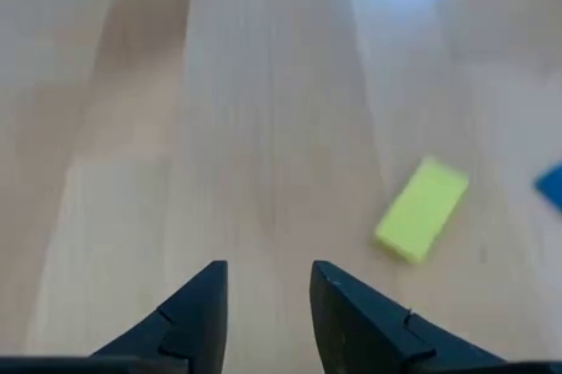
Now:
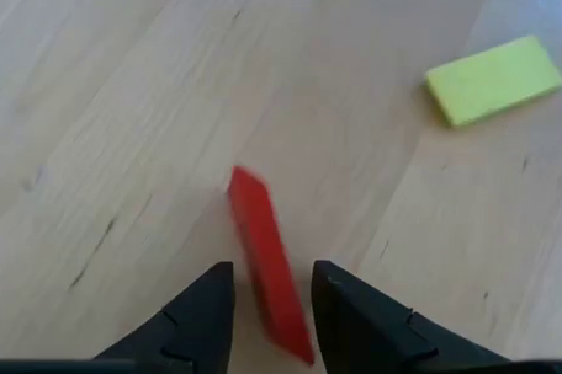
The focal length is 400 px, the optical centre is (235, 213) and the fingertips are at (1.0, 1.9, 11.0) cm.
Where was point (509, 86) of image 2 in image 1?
[437, 210]
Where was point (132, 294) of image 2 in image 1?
out of view
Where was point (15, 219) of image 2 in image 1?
out of view
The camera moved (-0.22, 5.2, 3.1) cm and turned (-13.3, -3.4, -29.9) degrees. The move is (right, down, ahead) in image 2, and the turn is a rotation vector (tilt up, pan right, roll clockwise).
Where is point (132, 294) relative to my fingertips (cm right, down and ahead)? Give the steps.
Same point in image 1: out of view, so can't triangulate
Estimated depth ≈ 10.3 cm
Right of the camera = (x − centre x) × depth / focal length = (132 − 235) × 10.3 / 400 = -2.7 cm
Down from the camera = (y − centre y) × depth / focal length = (294 − 213) × 10.3 / 400 = 2.1 cm
Offset = (right, down, depth) − fingertips = (-2.7, 2.1, 10.3) − (1.0, 1.9, 11.0) = (-3.7, 0.2, -0.7) cm
Would closing now pinch that exact spot? maybe
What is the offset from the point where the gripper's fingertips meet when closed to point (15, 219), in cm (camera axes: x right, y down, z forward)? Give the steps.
Same point in image 1: out of view, so can't triangulate
Estimated depth ≈ 10.5 cm
Right of the camera = (x − centre x) × depth / focal length = (15 − 235) × 10.5 / 400 = -5.8 cm
Down from the camera = (y − centre y) × depth / focal length = (219 − 213) × 10.5 / 400 = 0.2 cm
Offset = (right, down, depth) − fingertips = (-5.8, 0.2, 10.5) − (1.0, 1.9, 11.0) = (-6.8, -1.7, -0.5) cm
Would closing now pinch that exact spot? no
